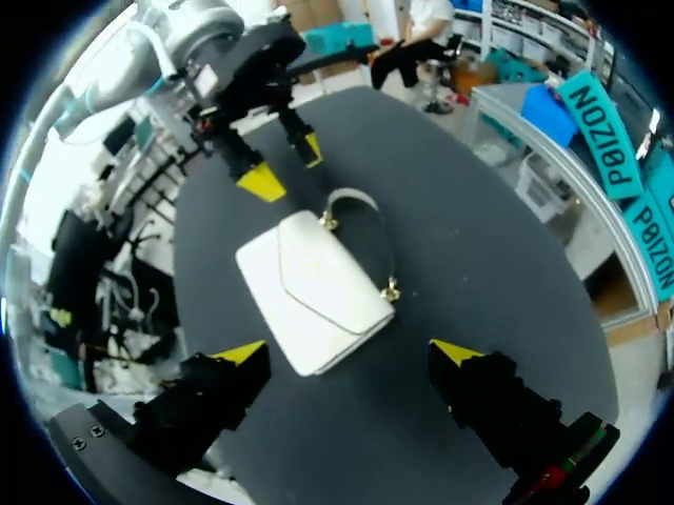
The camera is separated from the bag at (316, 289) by 25.8 centimeters.
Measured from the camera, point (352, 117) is 47.9 centimeters away.
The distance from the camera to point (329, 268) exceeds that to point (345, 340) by 3.8 centimeters.
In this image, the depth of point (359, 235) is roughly 34.1 centimeters.
